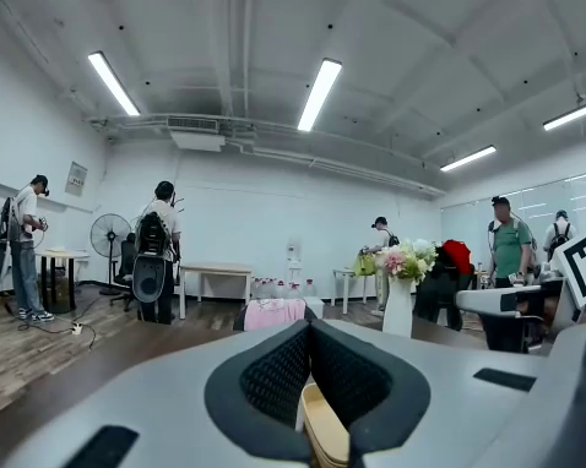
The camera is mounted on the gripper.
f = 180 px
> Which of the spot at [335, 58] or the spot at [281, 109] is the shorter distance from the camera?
The spot at [335, 58]
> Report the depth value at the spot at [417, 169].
13.0 ft
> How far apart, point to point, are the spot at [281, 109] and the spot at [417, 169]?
11.7 ft
